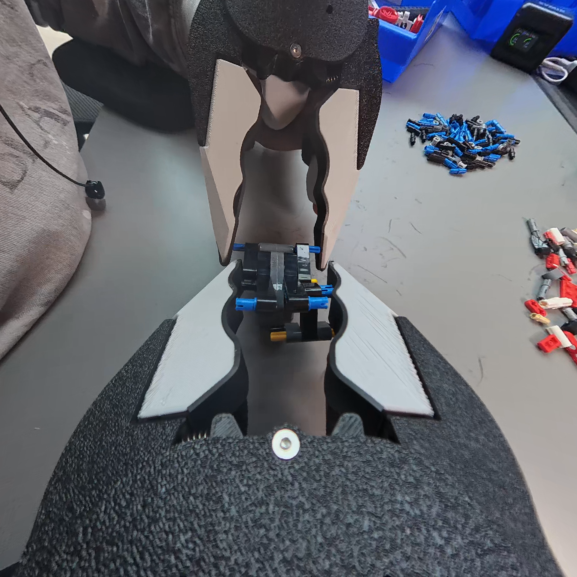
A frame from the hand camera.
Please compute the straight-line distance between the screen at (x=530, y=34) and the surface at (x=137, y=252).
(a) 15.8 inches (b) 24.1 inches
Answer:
(b)
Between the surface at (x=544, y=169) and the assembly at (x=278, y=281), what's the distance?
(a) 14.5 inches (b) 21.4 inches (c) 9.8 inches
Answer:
(a)
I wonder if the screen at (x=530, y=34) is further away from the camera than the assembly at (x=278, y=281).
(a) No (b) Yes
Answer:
(b)
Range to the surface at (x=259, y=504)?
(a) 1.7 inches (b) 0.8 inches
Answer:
(a)
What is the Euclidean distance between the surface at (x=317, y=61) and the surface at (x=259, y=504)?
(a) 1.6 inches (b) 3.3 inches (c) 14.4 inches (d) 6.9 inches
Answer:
(d)
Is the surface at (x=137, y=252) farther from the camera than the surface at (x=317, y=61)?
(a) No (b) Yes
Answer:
(b)
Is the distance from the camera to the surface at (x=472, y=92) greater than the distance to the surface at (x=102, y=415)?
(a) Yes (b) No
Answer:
(a)
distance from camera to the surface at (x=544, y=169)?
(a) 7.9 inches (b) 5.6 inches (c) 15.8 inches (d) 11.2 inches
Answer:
(d)
